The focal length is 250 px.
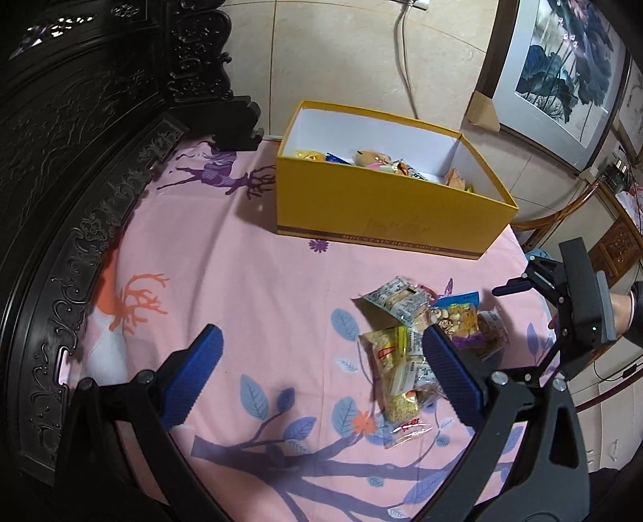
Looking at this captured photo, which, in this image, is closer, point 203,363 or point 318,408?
point 203,363

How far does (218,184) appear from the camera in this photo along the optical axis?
0.392 meters

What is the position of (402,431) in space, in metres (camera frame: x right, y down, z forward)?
(0.082, 0.177, 0.193)

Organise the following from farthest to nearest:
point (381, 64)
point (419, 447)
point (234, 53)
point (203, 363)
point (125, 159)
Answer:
1. point (381, 64)
2. point (234, 53)
3. point (125, 159)
4. point (419, 447)
5. point (203, 363)

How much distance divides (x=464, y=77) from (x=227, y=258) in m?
0.630

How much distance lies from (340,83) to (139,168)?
0.425 meters

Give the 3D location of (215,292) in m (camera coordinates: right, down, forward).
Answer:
(-0.123, 0.043, 0.268)

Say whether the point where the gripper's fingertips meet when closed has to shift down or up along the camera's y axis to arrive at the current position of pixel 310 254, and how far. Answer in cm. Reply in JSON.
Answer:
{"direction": "up", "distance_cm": 3.7}

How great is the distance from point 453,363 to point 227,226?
12.70 inches

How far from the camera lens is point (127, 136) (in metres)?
0.269

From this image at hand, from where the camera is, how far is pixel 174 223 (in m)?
0.327

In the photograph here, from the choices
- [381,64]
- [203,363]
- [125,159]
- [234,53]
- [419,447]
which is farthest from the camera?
[381,64]

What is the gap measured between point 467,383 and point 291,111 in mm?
574

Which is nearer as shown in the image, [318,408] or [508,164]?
[318,408]

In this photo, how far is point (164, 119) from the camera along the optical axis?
35.8cm

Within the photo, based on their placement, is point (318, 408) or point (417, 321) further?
point (417, 321)

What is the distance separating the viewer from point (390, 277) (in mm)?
314

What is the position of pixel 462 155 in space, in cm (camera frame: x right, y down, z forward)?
(27.6, -19.5, 39.7)

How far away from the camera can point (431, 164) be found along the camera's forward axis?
1.512 feet

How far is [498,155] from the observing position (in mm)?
557

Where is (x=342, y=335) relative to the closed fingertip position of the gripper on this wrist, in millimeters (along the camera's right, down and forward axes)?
(24, 52, 129)

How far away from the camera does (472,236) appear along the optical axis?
310 mm

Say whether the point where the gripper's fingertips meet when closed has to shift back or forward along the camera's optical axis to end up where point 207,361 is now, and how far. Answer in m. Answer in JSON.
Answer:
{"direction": "back", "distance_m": 0.037}

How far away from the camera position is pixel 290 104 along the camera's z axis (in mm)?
473

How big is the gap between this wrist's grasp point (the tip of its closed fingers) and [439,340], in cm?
6.3

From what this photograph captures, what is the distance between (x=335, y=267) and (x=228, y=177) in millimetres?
258

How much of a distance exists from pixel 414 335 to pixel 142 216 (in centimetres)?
41.2
